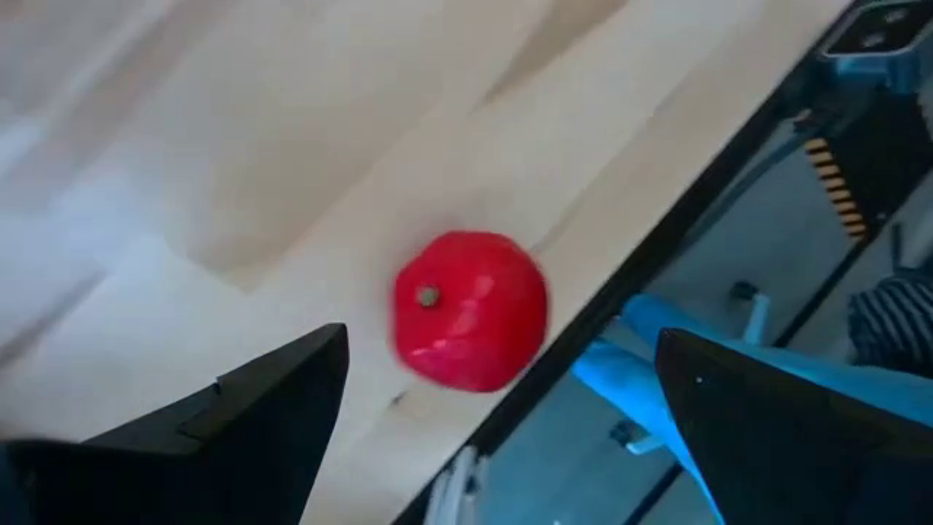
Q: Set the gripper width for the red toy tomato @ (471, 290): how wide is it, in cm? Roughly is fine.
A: It measures about 6 cm.
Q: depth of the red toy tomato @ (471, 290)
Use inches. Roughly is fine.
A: 7 in or so.
